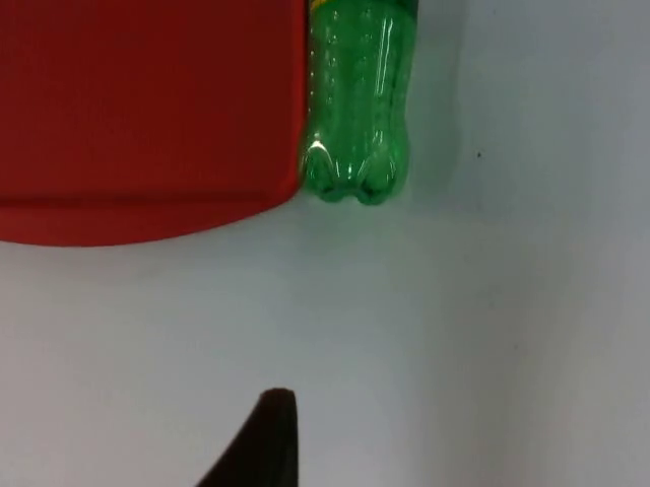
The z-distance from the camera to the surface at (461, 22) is 38.0 cm.
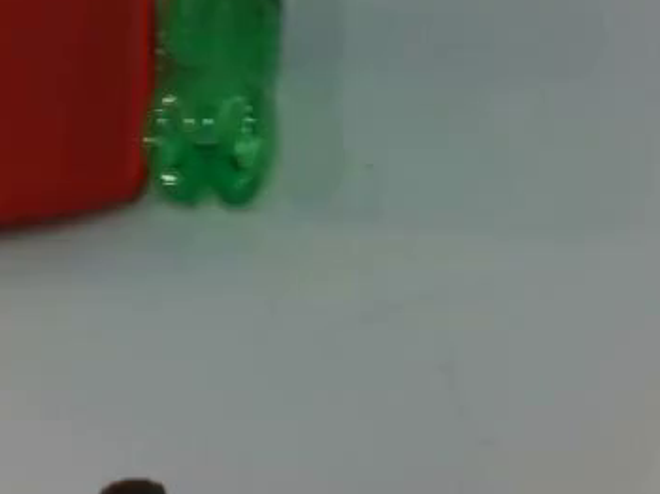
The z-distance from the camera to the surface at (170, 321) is 47.2 cm.
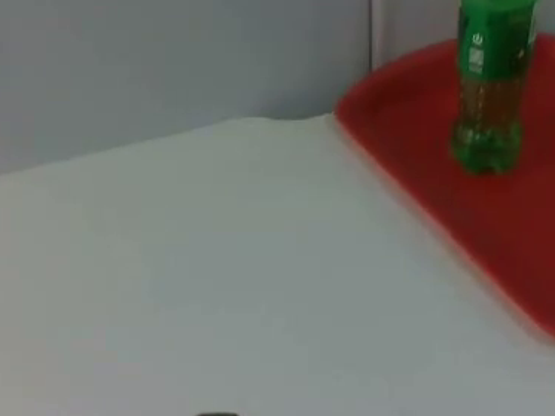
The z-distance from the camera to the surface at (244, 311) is 66.1 cm.
